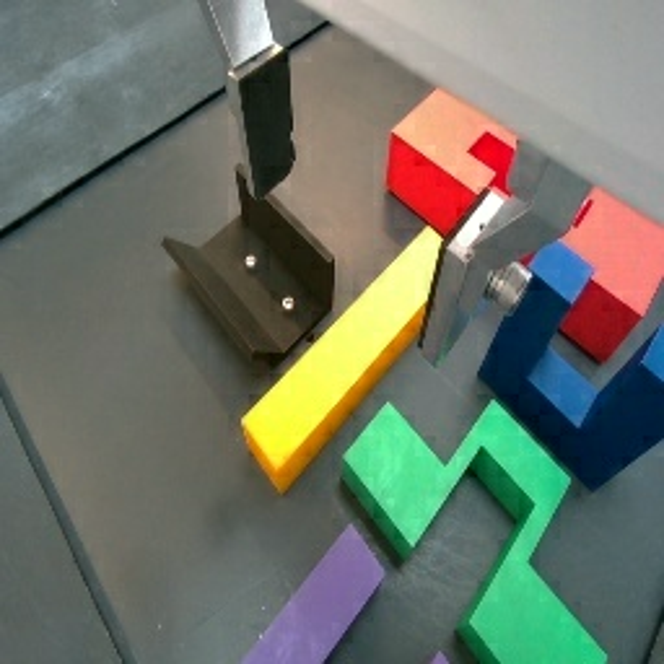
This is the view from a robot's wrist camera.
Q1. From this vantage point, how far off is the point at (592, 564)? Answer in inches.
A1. 10.5

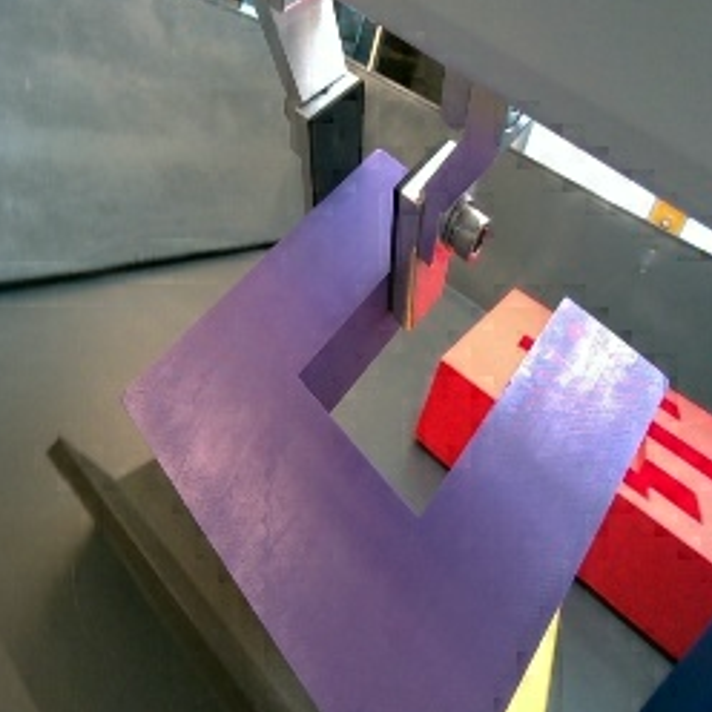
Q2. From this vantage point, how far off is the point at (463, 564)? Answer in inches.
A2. 5.3

